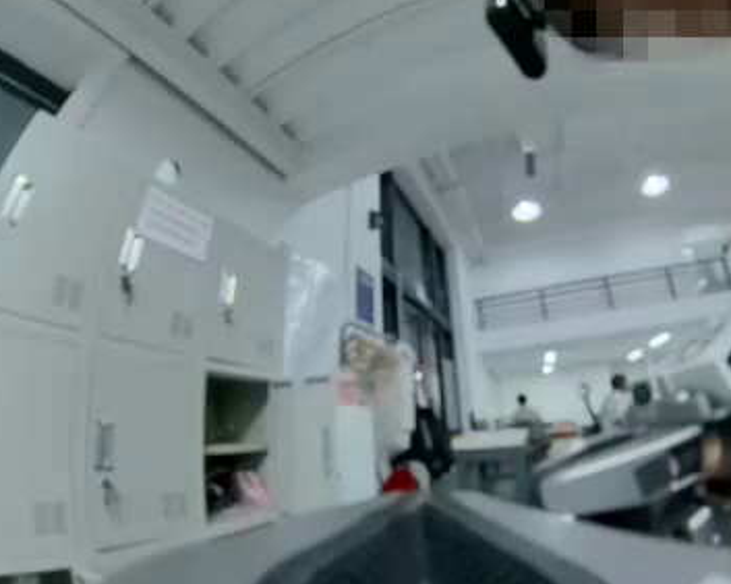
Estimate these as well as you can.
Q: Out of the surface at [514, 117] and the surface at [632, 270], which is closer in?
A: surface at [514, 117]
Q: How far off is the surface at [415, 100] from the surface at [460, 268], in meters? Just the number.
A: 4.84
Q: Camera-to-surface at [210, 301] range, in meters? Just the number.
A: 0.87
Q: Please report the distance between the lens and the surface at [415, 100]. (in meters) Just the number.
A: 1.61
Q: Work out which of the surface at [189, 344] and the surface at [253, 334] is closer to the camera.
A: surface at [189, 344]
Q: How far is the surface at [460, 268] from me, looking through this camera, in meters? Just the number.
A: 6.13
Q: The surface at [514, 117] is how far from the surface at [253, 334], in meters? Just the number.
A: 1.48
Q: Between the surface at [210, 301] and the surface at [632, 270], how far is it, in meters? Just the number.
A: 7.06
